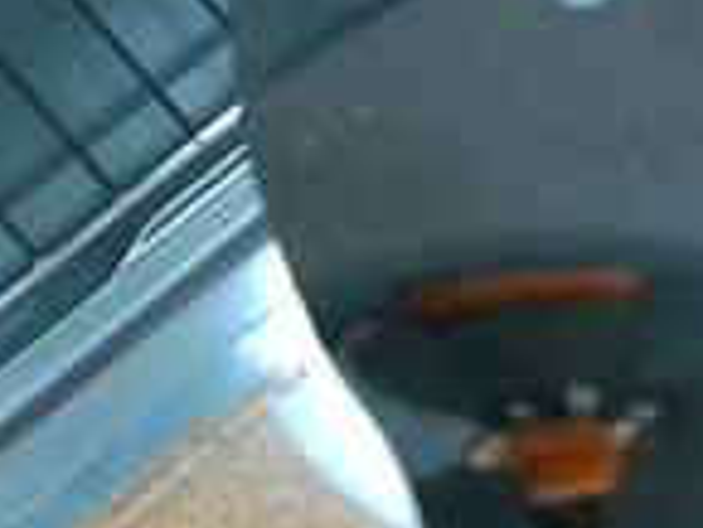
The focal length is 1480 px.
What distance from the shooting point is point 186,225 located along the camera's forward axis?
0.318 meters

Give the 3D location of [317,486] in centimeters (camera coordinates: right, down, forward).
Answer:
(-0.9, 5.9, 39.1)

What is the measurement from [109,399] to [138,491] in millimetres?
72

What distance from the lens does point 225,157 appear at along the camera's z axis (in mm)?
315

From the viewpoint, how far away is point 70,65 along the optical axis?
277 millimetres

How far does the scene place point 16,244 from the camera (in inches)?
10.63

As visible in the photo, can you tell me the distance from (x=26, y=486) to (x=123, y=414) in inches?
0.99

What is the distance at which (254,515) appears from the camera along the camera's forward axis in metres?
0.389

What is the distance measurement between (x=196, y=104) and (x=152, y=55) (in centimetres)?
1.2

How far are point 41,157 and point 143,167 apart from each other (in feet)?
0.059

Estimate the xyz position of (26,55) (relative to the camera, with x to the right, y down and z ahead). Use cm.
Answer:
(-5.8, -3.7, 27.7)

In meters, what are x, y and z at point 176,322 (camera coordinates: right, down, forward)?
(-0.038, 0.013, 0.328)

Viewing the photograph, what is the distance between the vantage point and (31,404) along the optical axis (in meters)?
0.315

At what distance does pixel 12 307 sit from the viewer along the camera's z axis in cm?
30.6

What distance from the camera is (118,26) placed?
27.9cm

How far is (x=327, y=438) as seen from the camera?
394 millimetres

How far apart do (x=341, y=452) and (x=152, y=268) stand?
3.87 inches
